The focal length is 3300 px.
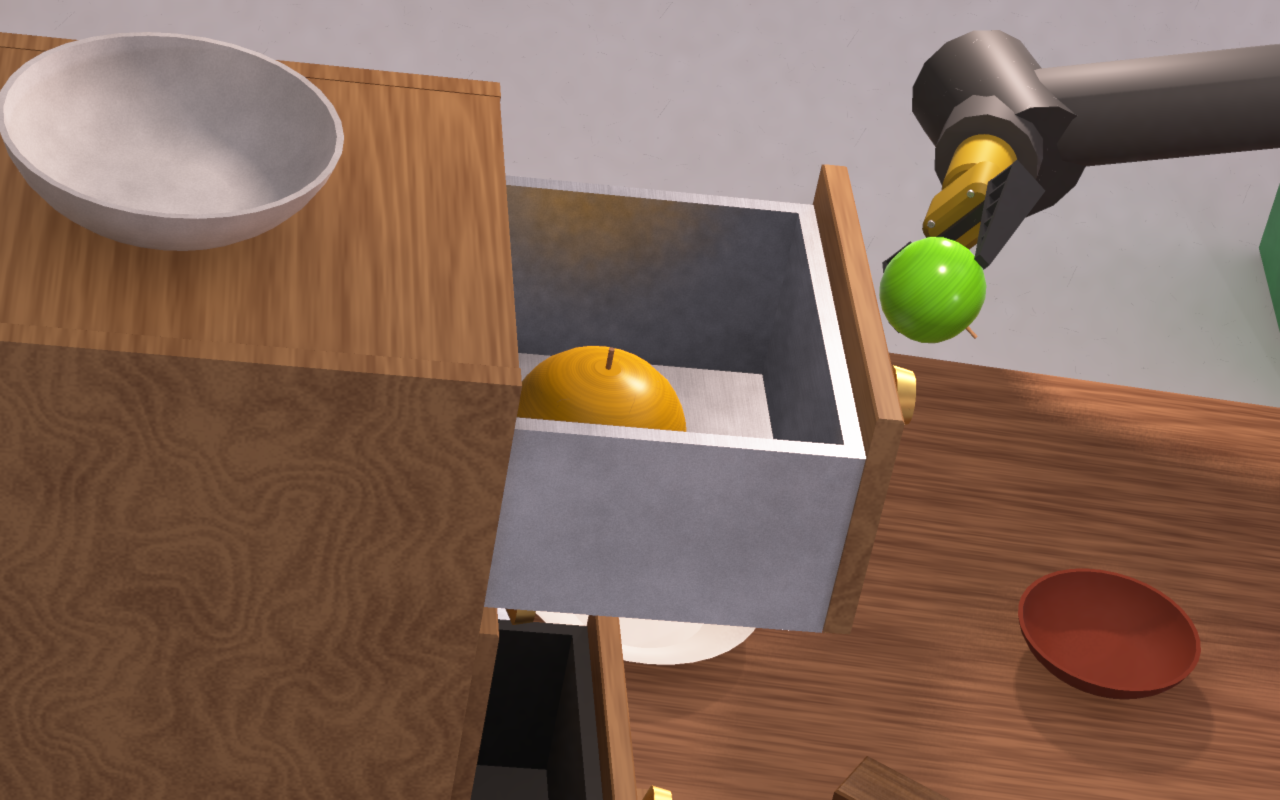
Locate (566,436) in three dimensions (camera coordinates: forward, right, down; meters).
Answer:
(1.362, -0.030, 0.015)

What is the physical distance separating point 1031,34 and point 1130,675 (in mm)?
2182

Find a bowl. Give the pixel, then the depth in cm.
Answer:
(1108, 633), 212.6 cm

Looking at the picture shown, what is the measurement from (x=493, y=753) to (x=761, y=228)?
34.8cm

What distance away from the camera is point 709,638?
2.048 m

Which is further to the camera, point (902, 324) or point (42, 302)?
point (902, 324)

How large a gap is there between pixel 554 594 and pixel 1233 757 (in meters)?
0.771

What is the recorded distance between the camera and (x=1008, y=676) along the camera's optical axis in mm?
2082

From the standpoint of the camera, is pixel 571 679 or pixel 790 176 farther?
pixel 790 176

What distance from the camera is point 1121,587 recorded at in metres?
2.137

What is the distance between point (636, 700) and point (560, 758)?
333 mm

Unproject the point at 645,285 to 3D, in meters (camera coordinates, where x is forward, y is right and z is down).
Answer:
(1.545, 0.003, -0.054)

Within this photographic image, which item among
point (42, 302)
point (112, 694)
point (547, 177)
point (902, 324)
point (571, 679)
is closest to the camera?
point (42, 302)

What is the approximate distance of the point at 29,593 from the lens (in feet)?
4.481

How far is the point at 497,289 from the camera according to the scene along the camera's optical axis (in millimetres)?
1373

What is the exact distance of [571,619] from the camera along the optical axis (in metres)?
2.046

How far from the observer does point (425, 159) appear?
4.740 ft

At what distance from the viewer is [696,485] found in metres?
1.383
